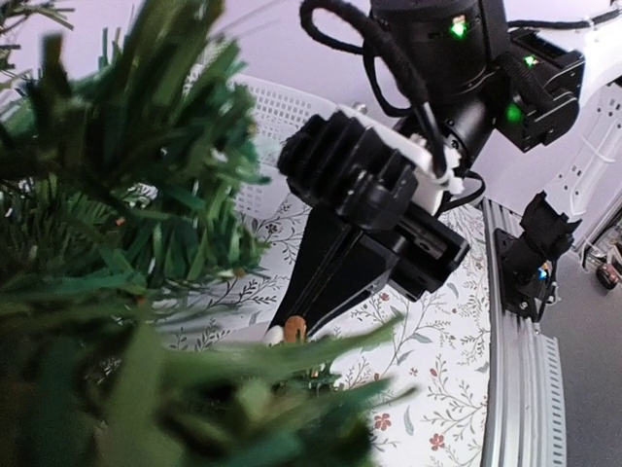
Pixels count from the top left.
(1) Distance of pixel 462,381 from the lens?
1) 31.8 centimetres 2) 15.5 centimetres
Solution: 1) 31.8 centimetres
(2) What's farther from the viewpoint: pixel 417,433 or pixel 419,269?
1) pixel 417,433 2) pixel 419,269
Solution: 1) pixel 417,433
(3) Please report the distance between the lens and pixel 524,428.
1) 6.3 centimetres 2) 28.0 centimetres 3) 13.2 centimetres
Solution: 2) 28.0 centimetres
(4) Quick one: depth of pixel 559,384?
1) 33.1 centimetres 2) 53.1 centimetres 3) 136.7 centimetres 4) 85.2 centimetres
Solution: 1) 33.1 centimetres
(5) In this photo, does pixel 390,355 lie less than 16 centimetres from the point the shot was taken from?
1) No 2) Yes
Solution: 1) No
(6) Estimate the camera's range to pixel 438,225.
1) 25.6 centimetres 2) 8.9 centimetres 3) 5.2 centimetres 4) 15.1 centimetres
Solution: 4) 15.1 centimetres
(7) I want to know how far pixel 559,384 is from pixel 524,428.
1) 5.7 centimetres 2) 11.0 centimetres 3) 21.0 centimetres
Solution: 2) 11.0 centimetres
